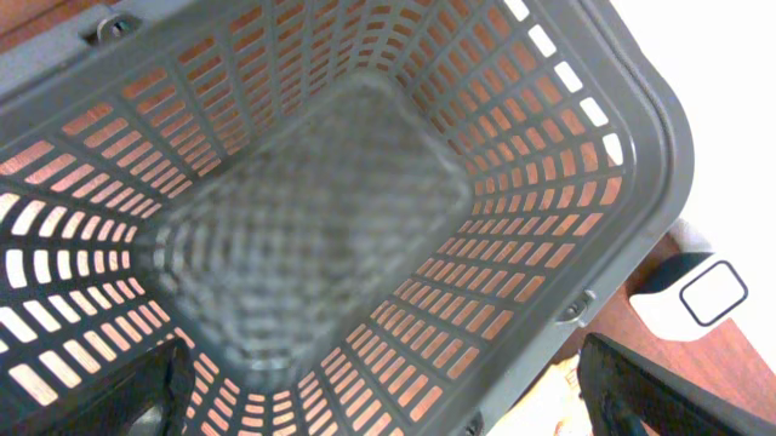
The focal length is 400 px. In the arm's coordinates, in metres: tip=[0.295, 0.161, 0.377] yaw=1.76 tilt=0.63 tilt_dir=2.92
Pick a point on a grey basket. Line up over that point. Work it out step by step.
Grey basket: pixel (352, 189)
Where the gripper would land: (296, 284)
Offset right in the image: about 0.060 m
Offset up in the image: about 0.111 m
Image right, in the arm's axes = (cos(yaw), sin(yaw)) = (cos(1.76), sin(1.76)) = (-0.188, 0.982)
Image up, in the arm's axes = (-sin(yaw), cos(yaw)) = (-0.982, -0.188)
Move = offset right * image right + offset up * image up = 0.060 * (-0.188, 0.982) + 0.111 * (-0.982, -0.188) = (-0.120, 0.038) m
New position = tip + move = (0.295, 0.161) + (-0.120, 0.038) = (0.175, 0.199) m
Length of the move = sqrt((-0.120)^2 + 0.038^2) = 0.126 m
Lined up to begin with (within 0.02 m)? 0.126 >= 0.02, so no
